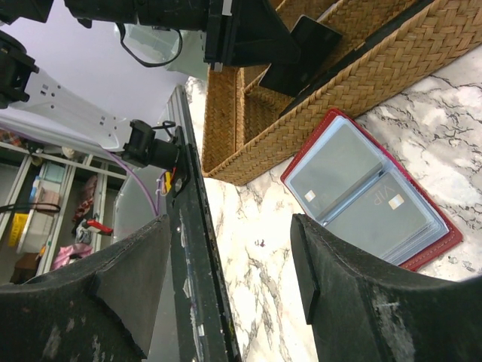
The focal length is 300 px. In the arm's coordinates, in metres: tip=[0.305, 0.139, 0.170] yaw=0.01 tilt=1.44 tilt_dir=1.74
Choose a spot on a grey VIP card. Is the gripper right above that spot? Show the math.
Grey VIP card: pixel (384, 216)
Going straight down, the gripper lands at: (393, 263)
Gap right in the picture ≈ 0.009 m (as if seen from straight overhead; perspective puts the point's pixel left of the landing spot)
Gap up in the picture ≈ 0.033 m
Picture right, in the arm's axes = (cos(yaw), sin(yaw)) = (cos(0.01), sin(0.01)) = (1.000, 0.010)
Picture up, in the arm's axes = (-sin(yaw), cos(yaw)) = (-0.010, 1.000)
Move = gap right × picture right + gap up × picture up = 0.009 × (1.000, 0.010) + 0.033 × (-0.010, 1.000) = (0.009, 0.033) m
Goal = tip + move = (0.305, 0.139) + (0.009, 0.033) = (0.314, 0.172) m
Length of the move = √(0.009² + 0.033²) = 0.034 m
Lined up (within 0.02 m)? 0.034 ≥ 0.02, so no
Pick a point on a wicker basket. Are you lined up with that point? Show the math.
Wicker basket: pixel (446, 29)
Going straight down, the gripper lands at: (393, 263)
Gap right in the picture ≈ 0.100 m
Gap up in the picture ≈ 0.139 m
Picture right, in the arm's axes = (cos(yaw), sin(yaw)) = (cos(0.01), sin(0.01)) = (1.000, 0.010)
Picture up, in the arm's axes = (-sin(yaw), cos(yaw)) = (-0.010, 1.000)
Move = gap right × picture right + gap up × picture up = 0.100 × (1.000, 0.010) + 0.139 × (-0.010, 1.000) = (0.099, 0.140) m
Goal = tip + move = (0.305, 0.139) + (0.099, 0.140) = (0.404, 0.279) m
Length of the move = √(0.099² + 0.140²) = 0.171 m
Lined up (within 0.02 m)? 0.171 ≥ 0.02, so no
